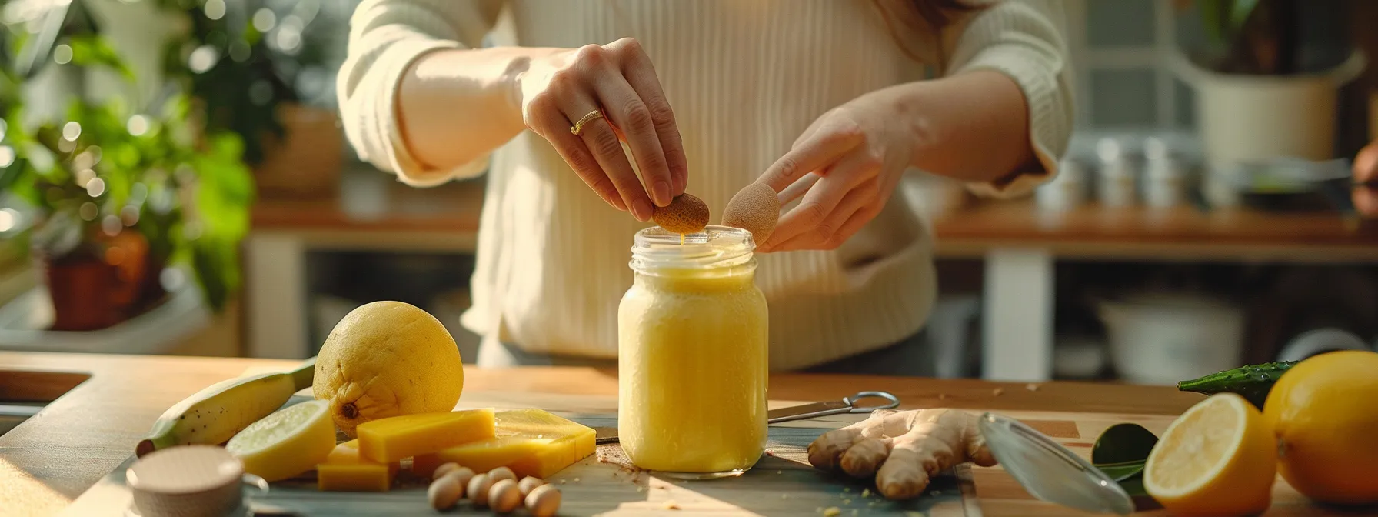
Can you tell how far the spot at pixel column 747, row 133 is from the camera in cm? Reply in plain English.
Estimated at 130.6 centimeters.

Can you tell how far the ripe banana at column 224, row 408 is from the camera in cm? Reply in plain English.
Estimated at 107.6 centimeters.

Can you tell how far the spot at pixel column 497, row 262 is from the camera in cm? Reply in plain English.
Estimated at 137.0 centimeters.

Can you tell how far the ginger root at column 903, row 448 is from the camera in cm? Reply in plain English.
Estimated at 102.3 centimeters.

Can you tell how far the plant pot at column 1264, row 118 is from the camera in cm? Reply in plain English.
Estimated at 222.3 centimeters.

